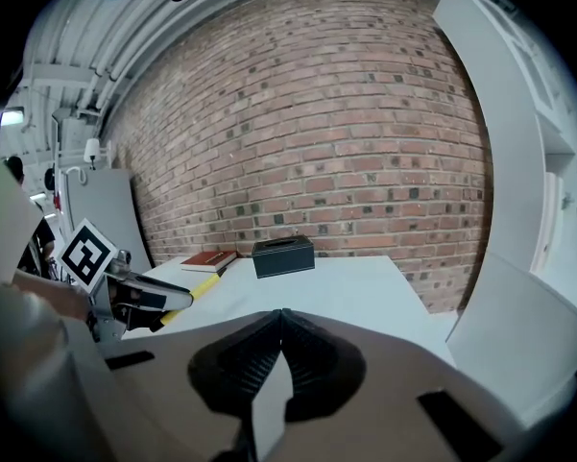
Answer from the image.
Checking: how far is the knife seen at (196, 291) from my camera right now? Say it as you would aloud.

eight inches

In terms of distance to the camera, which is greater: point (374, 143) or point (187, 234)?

point (187, 234)

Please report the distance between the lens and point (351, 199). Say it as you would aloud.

twenty inches

